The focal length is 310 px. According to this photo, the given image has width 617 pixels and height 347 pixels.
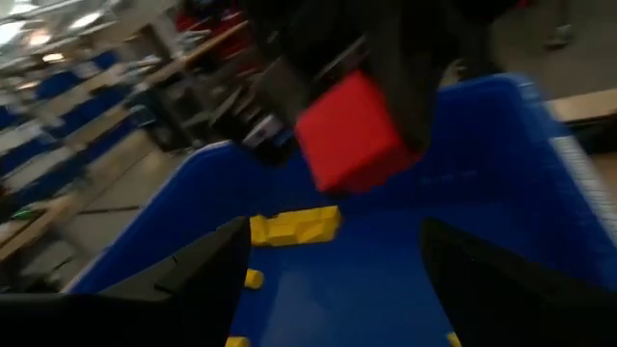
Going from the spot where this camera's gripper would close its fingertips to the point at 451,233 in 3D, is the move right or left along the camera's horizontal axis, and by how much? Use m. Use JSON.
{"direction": "right", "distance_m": 0.031}

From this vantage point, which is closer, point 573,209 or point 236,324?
point 573,209

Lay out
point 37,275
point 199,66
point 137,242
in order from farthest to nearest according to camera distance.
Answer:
1. point 199,66
2. point 37,275
3. point 137,242

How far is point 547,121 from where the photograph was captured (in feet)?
0.958

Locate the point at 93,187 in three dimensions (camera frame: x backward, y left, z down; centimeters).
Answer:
(-423.3, 296.6, 15.4)

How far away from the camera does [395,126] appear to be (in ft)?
0.351

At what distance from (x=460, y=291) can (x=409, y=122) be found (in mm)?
56

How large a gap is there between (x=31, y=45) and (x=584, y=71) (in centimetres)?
615.0

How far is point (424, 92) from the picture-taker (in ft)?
0.417

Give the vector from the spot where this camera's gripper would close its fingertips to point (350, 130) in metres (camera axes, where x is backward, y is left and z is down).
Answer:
(-0.003, -0.004, -0.035)

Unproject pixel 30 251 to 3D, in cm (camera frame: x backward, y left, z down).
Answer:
(-186.9, 169.7, 45.4)

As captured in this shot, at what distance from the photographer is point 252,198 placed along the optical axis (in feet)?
2.109

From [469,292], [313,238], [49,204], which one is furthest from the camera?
[49,204]

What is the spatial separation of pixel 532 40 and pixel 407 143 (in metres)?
2.904

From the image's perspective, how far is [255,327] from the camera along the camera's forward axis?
1.612 ft

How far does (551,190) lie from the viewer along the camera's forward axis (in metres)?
0.268

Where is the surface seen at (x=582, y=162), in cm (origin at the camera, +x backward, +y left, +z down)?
(-24.2, -21.4, -1.1)

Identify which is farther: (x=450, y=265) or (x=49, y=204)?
(x=49, y=204)

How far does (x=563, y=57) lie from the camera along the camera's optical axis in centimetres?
196.6

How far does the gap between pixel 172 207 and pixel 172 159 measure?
12.356 ft

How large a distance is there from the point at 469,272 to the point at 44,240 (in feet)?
8.507

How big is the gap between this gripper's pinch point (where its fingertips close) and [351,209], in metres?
0.480

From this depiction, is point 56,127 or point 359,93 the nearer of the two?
point 359,93

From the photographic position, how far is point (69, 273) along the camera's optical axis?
2066 millimetres

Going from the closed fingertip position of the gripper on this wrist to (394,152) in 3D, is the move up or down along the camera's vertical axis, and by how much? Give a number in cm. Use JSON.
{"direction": "up", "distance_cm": 2.7}

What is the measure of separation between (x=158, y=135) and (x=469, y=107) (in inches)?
159.70

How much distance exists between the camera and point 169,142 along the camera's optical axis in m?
3.890
